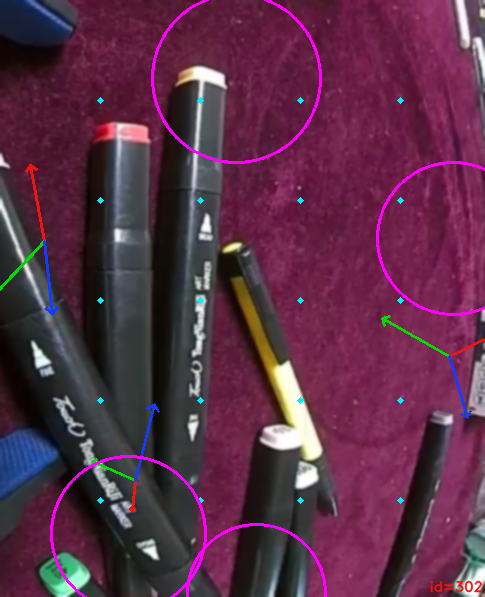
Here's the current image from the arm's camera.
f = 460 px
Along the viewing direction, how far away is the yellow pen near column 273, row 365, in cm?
15.4
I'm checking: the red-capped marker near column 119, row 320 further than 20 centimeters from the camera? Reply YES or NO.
NO
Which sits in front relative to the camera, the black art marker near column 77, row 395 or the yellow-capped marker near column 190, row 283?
black art marker
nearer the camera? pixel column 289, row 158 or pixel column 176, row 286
pixel column 176, row 286
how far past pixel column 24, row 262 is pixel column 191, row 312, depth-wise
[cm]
3.4
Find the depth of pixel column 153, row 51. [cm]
11.9
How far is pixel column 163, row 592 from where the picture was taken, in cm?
10.7
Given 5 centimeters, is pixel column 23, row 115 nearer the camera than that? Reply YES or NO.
NO
